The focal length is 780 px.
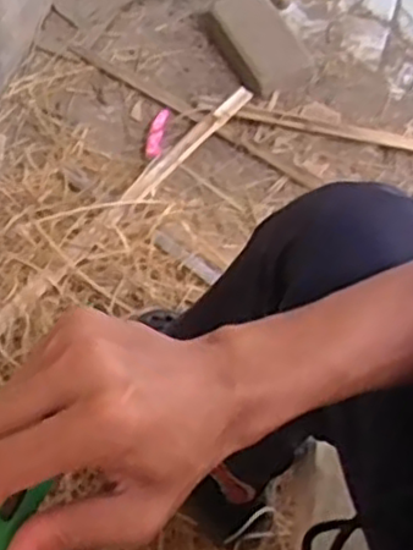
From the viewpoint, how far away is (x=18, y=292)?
3.267ft

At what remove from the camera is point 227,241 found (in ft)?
3.774

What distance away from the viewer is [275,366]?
39.9 centimetres

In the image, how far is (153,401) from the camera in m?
0.332

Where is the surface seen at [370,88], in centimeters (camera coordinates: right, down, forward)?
(26.6, -30.6, 129.8)

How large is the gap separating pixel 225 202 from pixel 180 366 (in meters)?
0.821

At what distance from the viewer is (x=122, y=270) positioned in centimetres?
106.2

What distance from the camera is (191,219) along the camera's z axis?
1.152 meters

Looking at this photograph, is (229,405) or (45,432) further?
(229,405)

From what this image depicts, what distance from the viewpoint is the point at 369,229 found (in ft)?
1.784

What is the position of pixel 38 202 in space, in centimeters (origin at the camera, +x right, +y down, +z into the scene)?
(-25.1, -10.9, 114.9)

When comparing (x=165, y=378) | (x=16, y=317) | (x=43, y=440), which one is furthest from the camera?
(x=16, y=317)

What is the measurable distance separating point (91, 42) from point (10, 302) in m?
0.580

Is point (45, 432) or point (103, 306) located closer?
point (45, 432)

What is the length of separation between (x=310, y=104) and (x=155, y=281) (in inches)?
16.52

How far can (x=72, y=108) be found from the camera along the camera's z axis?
1266 mm

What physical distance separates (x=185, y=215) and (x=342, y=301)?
0.717 metres

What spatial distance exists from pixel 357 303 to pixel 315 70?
91.2 centimetres

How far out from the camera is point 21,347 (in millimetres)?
964

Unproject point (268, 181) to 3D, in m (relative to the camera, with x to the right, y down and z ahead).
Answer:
(0.092, -0.143, 1.202)

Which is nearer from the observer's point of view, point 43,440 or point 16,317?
point 43,440

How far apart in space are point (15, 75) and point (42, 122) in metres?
0.128

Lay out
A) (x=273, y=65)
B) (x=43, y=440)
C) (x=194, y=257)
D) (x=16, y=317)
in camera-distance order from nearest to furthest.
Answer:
(x=43, y=440)
(x=16, y=317)
(x=194, y=257)
(x=273, y=65)
